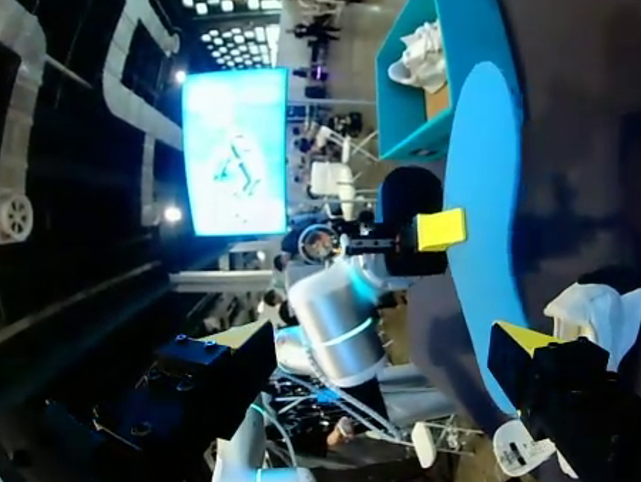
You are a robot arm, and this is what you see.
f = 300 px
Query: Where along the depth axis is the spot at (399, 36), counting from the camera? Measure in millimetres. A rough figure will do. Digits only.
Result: 553
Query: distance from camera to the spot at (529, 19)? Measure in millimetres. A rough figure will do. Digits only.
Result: 287
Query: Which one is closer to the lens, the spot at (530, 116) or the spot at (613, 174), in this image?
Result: spot at (613, 174)
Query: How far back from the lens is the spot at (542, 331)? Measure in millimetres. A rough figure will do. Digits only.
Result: 356
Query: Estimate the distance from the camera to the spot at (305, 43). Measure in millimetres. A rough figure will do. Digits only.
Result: 5930
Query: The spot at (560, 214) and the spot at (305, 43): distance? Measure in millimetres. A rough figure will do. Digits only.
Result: 7258
